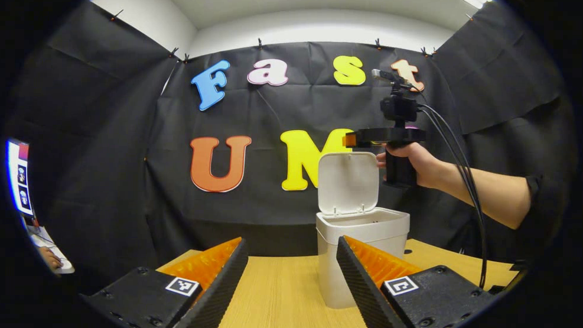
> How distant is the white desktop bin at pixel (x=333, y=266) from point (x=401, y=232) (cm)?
15.8 cm.
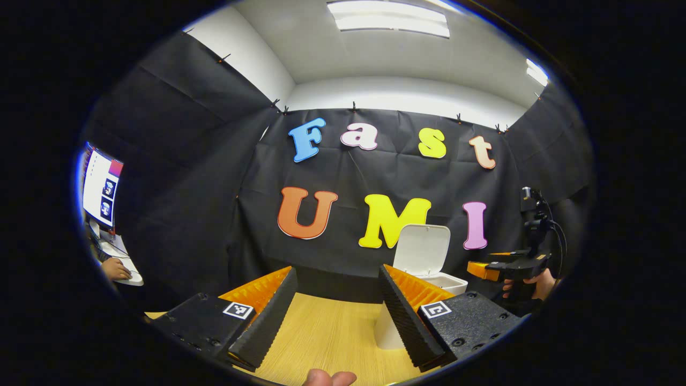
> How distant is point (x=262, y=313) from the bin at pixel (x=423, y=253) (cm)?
50.8 cm.
